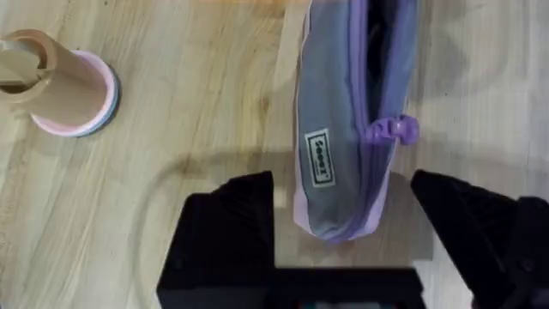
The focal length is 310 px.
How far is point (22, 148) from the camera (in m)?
0.29
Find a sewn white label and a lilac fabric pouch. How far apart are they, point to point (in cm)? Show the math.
Sewn white label: at (322, 175), depth ~ 22.0 cm
Lilac fabric pouch: at (358, 31), depth ~ 18.7 cm
Difference in the image plane ~ 9.0 cm
Depth difference = 22.0 - 18.7 = 3.3 cm
Straight-line distance = sqrt(difference in the image plane**2 + depth difference**2) = sqrt(9.0**2 + 3.3**2) = 9.6 cm
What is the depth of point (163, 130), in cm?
28.7
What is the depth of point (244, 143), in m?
0.28
